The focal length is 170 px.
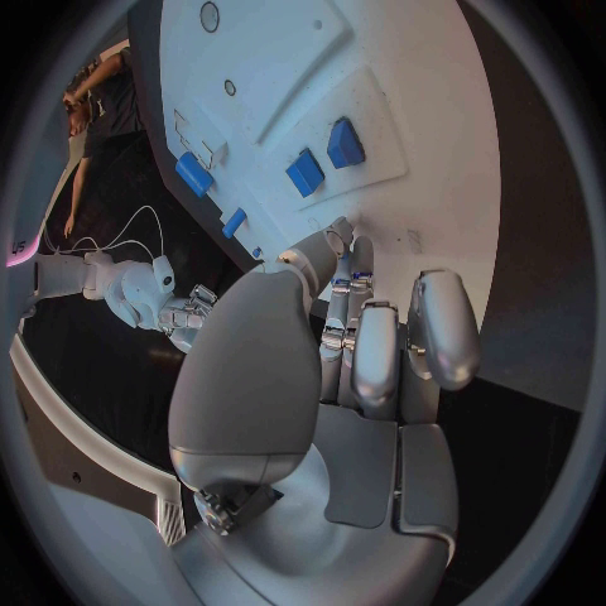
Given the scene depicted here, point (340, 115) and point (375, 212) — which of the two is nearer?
point (340, 115)

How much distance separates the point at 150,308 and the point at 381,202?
0.392m

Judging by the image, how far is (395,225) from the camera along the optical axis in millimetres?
117

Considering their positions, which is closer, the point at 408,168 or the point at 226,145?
the point at 408,168

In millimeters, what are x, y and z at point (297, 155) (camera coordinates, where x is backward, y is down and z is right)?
(-111, -89, -6)

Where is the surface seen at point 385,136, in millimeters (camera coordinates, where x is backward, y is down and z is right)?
(-69, -71, 43)

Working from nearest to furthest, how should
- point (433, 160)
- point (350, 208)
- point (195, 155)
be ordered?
point (433, 160) → point (350, 208) → point (195, 155)

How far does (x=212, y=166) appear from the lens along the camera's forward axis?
169 mm

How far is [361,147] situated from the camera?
0.080 meters

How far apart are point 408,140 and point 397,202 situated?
1.54 inches

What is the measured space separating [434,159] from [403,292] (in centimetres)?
12.6

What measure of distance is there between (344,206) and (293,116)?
2.81 inches

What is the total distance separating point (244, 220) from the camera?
25.2 cm

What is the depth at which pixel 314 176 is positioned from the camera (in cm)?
10.9

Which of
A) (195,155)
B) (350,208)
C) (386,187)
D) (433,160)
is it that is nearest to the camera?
(433,160)

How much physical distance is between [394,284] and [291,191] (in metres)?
0.132

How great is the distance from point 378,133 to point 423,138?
0.97 inches

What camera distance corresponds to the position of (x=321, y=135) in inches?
3.49

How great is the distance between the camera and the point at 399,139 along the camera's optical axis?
0.068 meters

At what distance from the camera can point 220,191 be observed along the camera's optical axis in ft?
0.833

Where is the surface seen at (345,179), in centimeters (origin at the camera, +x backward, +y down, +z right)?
(-10.7, -7.0, 2.8)

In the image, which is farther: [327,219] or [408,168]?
[327,219]

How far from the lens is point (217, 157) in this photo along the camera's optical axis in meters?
0.159
